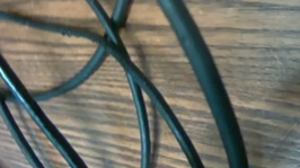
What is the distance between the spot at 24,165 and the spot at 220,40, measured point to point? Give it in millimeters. 143 mm
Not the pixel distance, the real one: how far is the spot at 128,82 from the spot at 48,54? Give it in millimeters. 47 mm
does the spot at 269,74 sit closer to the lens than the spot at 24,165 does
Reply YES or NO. YES
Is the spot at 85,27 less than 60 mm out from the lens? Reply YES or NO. NO
